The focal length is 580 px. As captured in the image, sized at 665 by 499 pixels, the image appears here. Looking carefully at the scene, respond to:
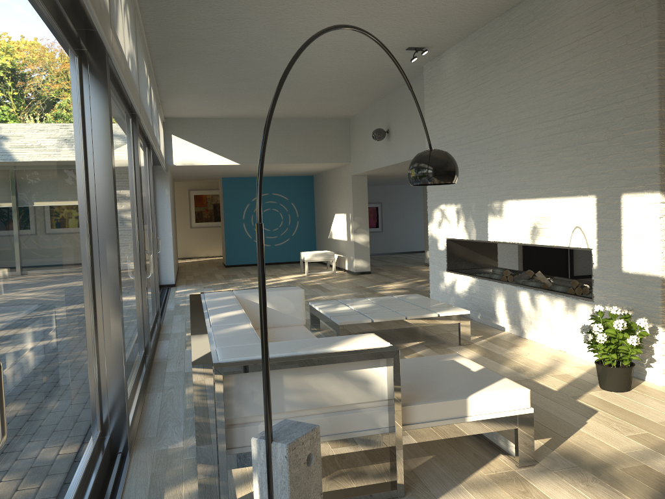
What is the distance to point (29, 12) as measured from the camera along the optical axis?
6.51 feet

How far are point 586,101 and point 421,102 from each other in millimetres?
3598

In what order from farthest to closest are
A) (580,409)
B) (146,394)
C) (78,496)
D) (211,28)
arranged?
(211,28) → (146,394) → (580,409) → (78,496)

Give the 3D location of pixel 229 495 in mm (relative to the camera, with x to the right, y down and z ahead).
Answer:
(-456, 1121, 2549)

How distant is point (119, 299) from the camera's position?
3006 mm

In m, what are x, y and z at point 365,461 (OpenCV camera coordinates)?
(0.16, 1.08, 2.84)

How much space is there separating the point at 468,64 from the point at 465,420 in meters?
4.52

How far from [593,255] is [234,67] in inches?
186

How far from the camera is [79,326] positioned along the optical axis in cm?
258

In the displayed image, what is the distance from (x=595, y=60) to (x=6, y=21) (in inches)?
155

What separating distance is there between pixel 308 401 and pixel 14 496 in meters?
1.16

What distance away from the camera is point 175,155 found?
10.4 meters

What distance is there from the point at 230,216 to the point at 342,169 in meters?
3.61

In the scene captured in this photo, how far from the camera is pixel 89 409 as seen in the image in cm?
272

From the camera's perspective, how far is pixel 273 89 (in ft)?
27.5

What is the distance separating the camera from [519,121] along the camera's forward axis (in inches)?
208

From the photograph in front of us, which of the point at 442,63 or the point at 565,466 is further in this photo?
the point at 442,63

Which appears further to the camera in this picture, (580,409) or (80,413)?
(580,409)

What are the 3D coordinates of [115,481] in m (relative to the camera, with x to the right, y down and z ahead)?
(-1.04, 1.15, 2.77)

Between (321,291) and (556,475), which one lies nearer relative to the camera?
(556,475)

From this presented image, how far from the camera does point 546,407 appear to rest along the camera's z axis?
3512mm

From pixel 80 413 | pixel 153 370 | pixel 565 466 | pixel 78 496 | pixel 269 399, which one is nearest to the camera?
pixel 269 399

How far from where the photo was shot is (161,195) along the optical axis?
1038 centimetres
